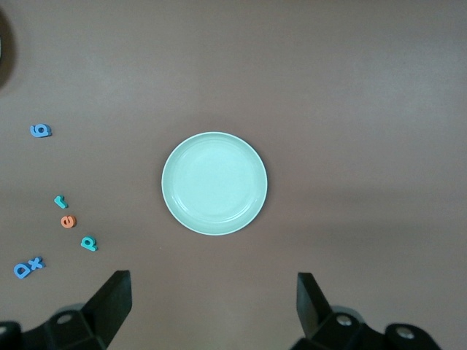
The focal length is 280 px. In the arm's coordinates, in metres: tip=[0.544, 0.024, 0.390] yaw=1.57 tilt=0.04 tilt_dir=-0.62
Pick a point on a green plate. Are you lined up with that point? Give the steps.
Green plate: at (214, 179)
Going straight down, the gripper lands at: (232, 177)
Offset right in the picture ~ -0.034 m
Offset up in the picture ~ -0.003 m
Picture right, in the arm's axes = (cos(yaw), sin(yaw)) = (cos(1.57), sin(1.57)) = (0.001, 1.000)
Picture up, in the arm's axes = (-sin(yaw), cos(yaw)) = (-1.000, 0.001)
Move = offset right * picture right + offset up * picture up = -0.034 * (0.001, 1.000) + (-0.003) * (-1.000, 0.001) = (0.003, -0.034) m
Target = tip + move = (0.544, 0.024) + (0.003, -0.034) = (0.547, -0.010) m
Length of the move = sqrt(0.003**2 + (-0.034)**2) = 0.034 m
Lined up (within 0.02 m)? 0.034 >= 0.02, so no
